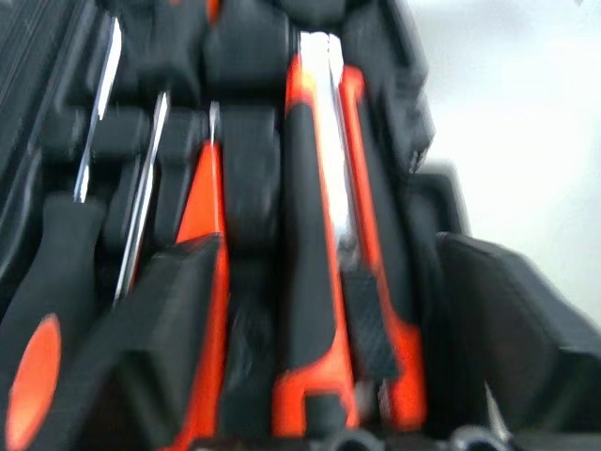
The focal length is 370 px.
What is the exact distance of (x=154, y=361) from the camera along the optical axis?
0.06 metres

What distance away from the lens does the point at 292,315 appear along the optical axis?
0.283ft

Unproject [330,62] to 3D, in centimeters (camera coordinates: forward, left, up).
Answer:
(13.6, -1.1, 6.1)

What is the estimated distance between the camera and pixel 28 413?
0.09m

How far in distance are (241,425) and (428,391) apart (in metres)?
0.04

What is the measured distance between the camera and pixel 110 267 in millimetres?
115

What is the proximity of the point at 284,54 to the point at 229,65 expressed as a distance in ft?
0.07

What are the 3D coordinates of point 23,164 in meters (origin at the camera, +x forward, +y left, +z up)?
(0.120, 0.091, 0.020)

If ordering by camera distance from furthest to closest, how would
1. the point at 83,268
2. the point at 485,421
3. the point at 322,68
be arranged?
the point at 322,68
the point at 83,268
the point at 485,421

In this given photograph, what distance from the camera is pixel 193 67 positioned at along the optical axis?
0.14 m

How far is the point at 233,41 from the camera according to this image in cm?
14.8

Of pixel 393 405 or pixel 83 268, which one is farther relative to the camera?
pixel 83 268

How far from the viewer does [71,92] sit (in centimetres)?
13.8

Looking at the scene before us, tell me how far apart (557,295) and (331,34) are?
12.9 cm

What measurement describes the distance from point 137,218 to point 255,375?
63 mm

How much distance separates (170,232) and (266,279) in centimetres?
3.5

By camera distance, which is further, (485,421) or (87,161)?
(87,161)

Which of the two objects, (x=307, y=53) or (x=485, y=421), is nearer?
(x=485, y=421)

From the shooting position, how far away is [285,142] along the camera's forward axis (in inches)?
4.68

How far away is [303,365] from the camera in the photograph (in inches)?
3.13

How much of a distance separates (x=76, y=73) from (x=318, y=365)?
14.3 centimetres

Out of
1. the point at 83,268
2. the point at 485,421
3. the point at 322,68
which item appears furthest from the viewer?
the point at 322,68

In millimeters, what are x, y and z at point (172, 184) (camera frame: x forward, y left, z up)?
(122, 42, 14)
